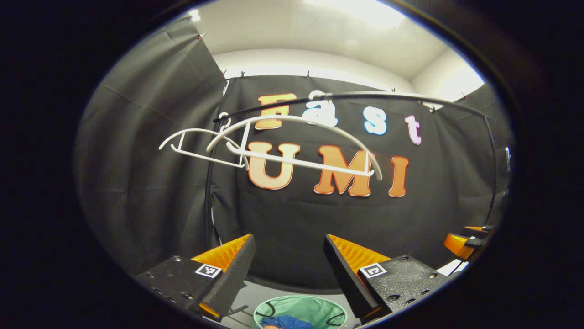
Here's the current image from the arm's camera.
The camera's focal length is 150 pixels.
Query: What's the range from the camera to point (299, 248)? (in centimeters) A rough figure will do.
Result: approximately 81 centimeters
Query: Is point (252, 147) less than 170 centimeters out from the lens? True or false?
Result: true
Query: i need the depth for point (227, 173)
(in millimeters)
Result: approximately 940 millimeters
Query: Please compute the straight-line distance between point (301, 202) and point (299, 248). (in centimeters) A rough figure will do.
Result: approximately 37 centimeters
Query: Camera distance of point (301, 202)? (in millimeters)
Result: approximately 835 millimeters
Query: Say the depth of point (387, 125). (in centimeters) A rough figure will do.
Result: approximately 87 centimeters
